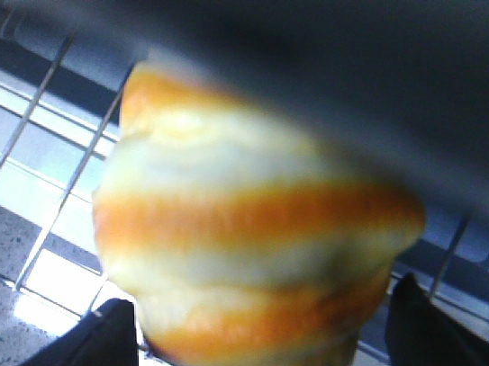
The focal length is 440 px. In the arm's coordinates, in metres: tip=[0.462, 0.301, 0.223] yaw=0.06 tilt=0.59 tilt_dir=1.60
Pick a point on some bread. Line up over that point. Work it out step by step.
Bread: at (252, 242)
Spot straight below the gripper: (262, 326)
Error right in the image: about -0.002 m
Error up in the image: about 0.017 m
Image right, in the arm's axes = (cos(yaw), sin(yaw)) = (cos(0.06), sin(0.06)) = (0.998, 0.060)
Image up, in the arm's axes = (-sin(yaw), cos(yaw)) = (-0.060, 0.998)
Move = error right * image right + error up * image up = -0.002 * (0.998, 0.060) + 0.017 * (-0.060, 0.998) = (-0.003, 0.017) m
Goal = tip + move = (0.462, 0.301) + (-0.003, 0.017) = (0.459, 0.318) m
Distance to move = sqrt((-0.003)^2 + 0.017^2) = 0.017 m
Lined up already (within 0.02 m)? 0.017 < 0.02, so yes
